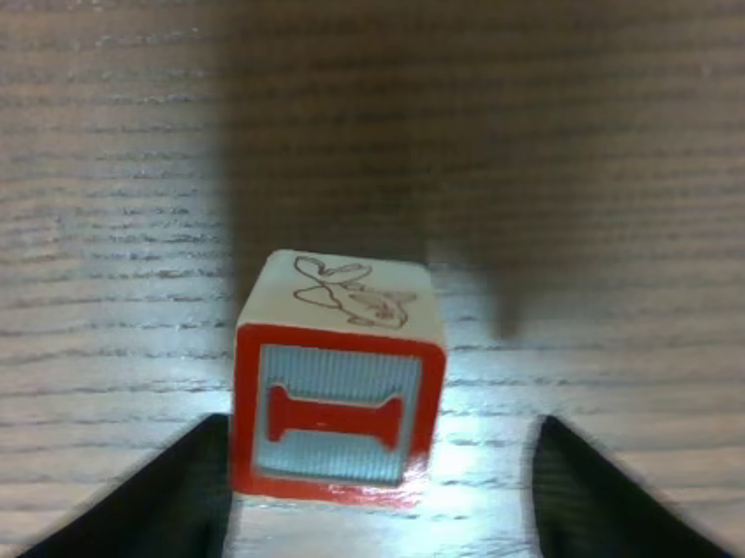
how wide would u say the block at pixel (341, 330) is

Just about 28 millimetres.

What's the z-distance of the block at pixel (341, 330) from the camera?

Estimated at 78 millimetres.

